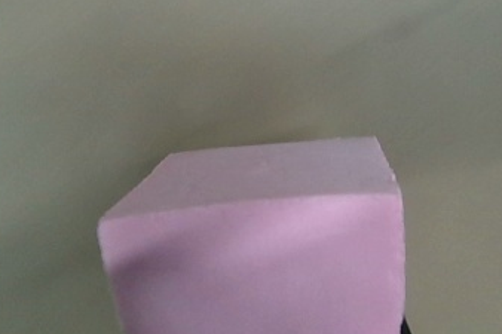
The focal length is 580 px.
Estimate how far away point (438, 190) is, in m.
0.260
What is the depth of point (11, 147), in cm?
24.1
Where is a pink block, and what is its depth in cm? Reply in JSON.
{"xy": [253, 259], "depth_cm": 11.7}
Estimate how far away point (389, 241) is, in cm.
11.7
